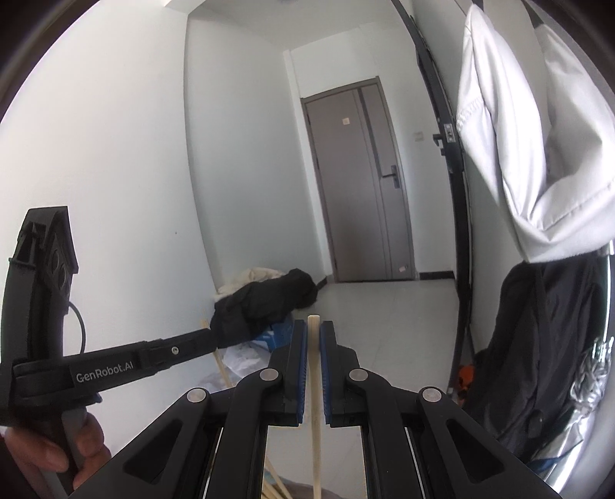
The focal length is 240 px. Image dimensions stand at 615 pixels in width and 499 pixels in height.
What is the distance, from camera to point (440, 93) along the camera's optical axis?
48.5 cm

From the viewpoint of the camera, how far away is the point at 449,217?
186.2cm

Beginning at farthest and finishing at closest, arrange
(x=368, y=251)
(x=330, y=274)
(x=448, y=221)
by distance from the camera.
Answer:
1. (x=330, y=274)
2. (x=368, y=251)
3. (x=448, y=221)

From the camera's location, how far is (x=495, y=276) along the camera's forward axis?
650 mm

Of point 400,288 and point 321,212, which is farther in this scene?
point 321,212

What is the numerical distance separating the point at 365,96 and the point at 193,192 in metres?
1.83

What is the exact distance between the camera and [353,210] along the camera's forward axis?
7.442ft

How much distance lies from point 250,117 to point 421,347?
1954mm

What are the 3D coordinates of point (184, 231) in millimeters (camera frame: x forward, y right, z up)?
(1032, -636, 170)

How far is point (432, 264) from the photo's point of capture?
6.816 ft

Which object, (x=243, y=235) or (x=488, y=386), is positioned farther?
(x=243, y=235)

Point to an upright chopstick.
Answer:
(315,402)

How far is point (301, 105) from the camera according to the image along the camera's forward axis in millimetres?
2081

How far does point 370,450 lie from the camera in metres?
0.05

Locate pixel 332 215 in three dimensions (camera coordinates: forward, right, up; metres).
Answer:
(2.374, 0.186, 0.521)

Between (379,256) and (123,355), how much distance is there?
7.683 ft

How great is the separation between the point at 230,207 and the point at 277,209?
51.2 cm

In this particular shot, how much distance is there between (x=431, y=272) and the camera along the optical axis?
210.3 centimetres
